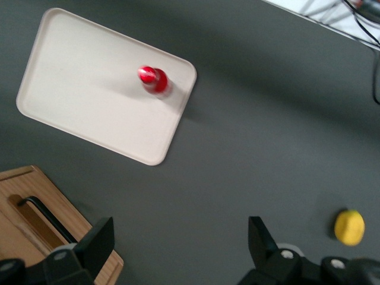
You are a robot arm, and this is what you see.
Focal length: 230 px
Looking through the wrist camera, the vertical separation between the gripper's forward line and the bottle located at 153,79 is thirteen centimetres up.
The left-right offset of the bottle located at 153,79 with respect to the end effector is six centimetres left.
In the gripper's forward direction, the gap from the tips to the bottle located at 153,79 measures twenty-five centimetres.
